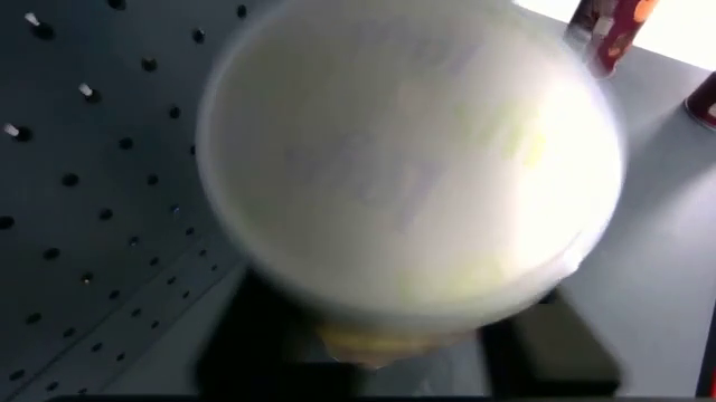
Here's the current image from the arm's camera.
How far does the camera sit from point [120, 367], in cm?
Maybe 23.0 cm.

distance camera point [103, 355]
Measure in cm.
Approximately 21.5 cm.

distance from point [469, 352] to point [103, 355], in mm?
About 223 mm apart.

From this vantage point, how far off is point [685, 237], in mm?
Depth: 276 mm.

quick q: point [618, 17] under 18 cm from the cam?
no

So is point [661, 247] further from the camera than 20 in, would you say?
no

